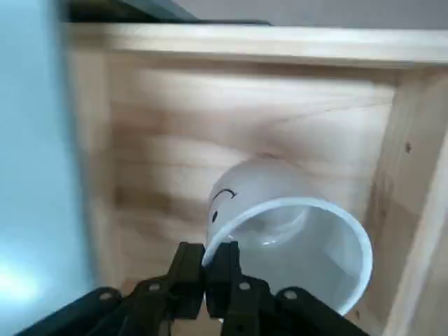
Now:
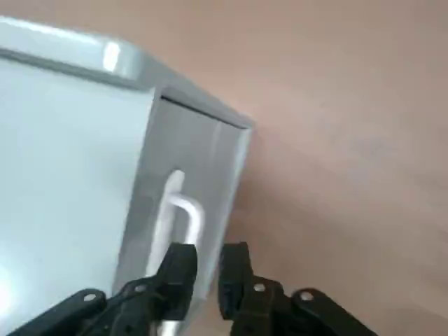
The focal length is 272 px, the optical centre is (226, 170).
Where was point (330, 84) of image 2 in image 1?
out of view
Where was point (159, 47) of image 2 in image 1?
out of view
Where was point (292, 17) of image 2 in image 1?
out of view
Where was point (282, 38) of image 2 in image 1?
out of view
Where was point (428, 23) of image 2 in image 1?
out of view
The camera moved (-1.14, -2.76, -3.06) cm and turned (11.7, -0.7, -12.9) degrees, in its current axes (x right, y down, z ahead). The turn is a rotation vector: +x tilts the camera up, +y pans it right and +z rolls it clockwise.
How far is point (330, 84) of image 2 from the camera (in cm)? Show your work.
Match in image 1: out of view, so can't triangulate
Estimated depth ≈ 42.0 cm
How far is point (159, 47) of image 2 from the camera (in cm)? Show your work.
Match in image 1: out of view, so can't triangulate
Estimated depth ≈ 48.4 cm
